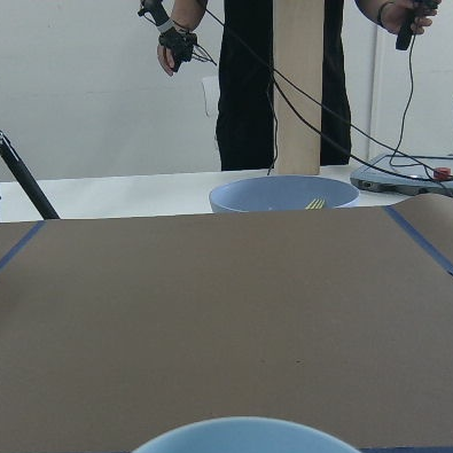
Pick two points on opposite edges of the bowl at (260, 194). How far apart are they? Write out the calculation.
Actual size ≈ 19.8 cm
Edge pixels: (209, 195), (356, 190)
Size in the image = √((356 − 209)² + (195 − 190)²) = 147 px
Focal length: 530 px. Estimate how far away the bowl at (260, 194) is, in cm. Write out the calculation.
Depth = focal length × actual size ÷ size in the image = 530 × 19.8 ÷ 147 = 71.4 cm
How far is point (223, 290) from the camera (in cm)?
43.1
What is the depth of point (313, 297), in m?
0.410
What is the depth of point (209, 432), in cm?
18.6
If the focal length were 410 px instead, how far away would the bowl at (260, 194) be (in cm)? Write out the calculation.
Depth = focal length × actual size ÷ size in the image = 410 × 19.8 ÷ 147 = 55.2 cm
